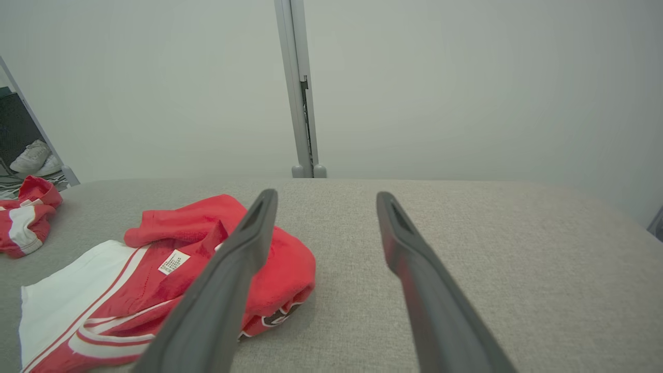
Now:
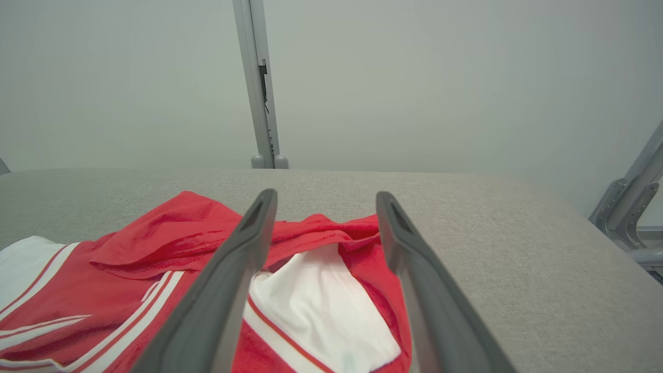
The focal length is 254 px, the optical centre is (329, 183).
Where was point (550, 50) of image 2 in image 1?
[597, 53]
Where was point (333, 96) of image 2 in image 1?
[371, 107]
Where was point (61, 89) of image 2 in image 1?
[126, 108]
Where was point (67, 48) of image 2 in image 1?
[131, 72]
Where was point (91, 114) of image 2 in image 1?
[151, 129]
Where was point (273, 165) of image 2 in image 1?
[312, 174]
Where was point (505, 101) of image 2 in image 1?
[550, 106]
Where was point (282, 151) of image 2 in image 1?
[321, 160]
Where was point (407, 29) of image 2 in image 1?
[445, 40]
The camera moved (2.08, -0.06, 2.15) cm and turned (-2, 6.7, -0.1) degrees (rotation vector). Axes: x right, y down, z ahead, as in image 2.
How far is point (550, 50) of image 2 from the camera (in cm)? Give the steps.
In image 1: (597, 53)
Lens distortion: too large to triangulate
Depth by eye ~ 53.6 cm
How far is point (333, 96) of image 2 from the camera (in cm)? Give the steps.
In image 1: (371, 107)
Lens distortion: small
Without the rotation = (371, 107) rotated by (2, -6.7, 0.1) degrees = (341, 98)
Shift in x = 341 - 333 = 8 px, too small to triangulate
Depth by eye ~ 63.5 cm
